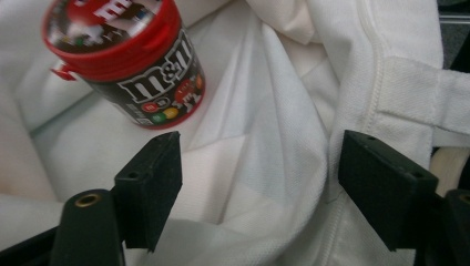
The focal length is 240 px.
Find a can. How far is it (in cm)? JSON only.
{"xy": [118, 40], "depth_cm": 10.3}
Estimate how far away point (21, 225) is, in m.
0.078
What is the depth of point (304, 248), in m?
0.095
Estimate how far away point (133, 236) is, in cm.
6.9
